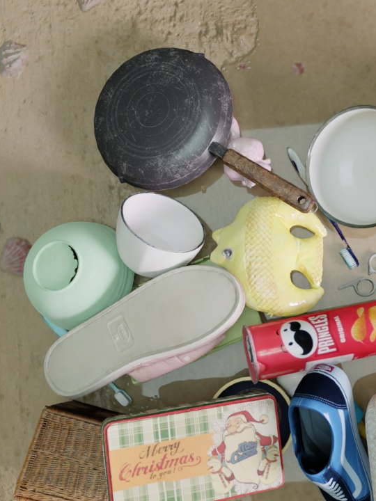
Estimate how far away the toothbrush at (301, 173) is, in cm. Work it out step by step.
Opposite edges: (287, 147), (355, 268)
Actual span across the line of sight ≈ 18.8 cm
Span in the image = √((355 − 287)² + (268 − 147)²) = 139 px
Focal length ≈ 640 px
Depth = focal length × actual span / span in the image = 640 × 18.8 / 139 = 86.6 cm
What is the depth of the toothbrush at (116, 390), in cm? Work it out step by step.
Opposite edges: (41, 315), (129, 406)
Actual span across the line of sight ≈ 17.1 cm
Span in the image = √((129 − 41)² + (406 − 315)²) = 127 px
Depth = focal length × actual span / span in the image = 640 × 17.1 / 127 = 86.2 cm
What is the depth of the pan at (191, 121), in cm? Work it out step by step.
Opposite edges: (105, 163), (307, 192)
Actual span across the line of sight ≈ 26.6 cm
Span in the image = √((307 − 105)² + (192 − 163)²) = 204 px
Depth = focal length × actual span / span in the image = 640 × 26.6 / 204 = 83.5 cm
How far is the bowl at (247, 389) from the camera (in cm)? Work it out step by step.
Opposite edges: (219, 388), (289, 438)
Actual span across the line of sight ≈ 11.2 cm
Span in the image = √((289 − 219)² + (438 − 388)²) = 86 px
Depth = focal length × actual span / span in the image = 640 × 11.2 / 86 = 83.3 cm
